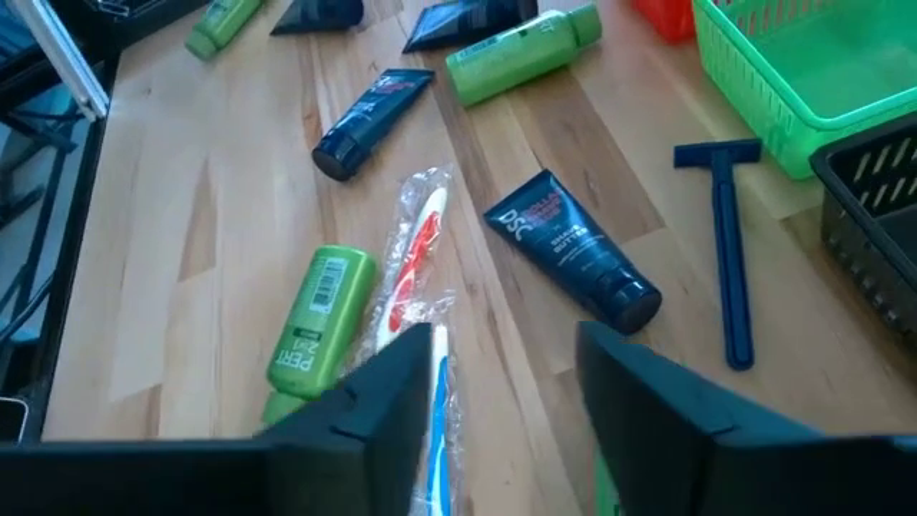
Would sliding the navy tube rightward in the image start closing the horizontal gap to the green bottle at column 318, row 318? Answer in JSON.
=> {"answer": "no"}
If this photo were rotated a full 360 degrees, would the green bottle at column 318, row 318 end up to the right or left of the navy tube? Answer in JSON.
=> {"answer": "left"}
